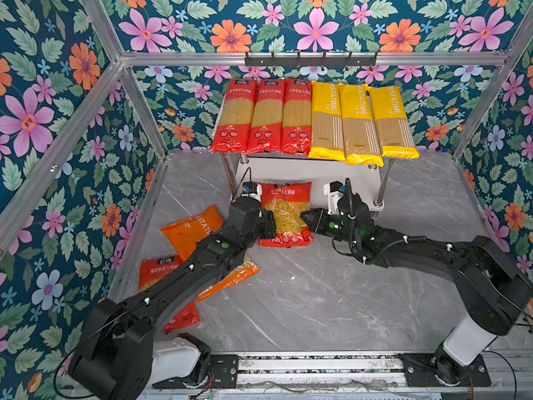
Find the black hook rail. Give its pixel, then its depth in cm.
(273, 62), 93.5 cm
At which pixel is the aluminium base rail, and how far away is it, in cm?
(283, 369), 77.2 cm
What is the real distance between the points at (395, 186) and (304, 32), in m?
0.608
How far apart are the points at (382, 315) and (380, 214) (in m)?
0.331
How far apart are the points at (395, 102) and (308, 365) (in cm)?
71.6
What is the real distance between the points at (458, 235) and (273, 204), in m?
0.620
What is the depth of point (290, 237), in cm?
83.8
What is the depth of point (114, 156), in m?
0.974
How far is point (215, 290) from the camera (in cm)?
86.8
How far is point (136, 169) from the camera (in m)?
1.114
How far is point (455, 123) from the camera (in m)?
1.166
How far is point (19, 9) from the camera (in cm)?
63.7
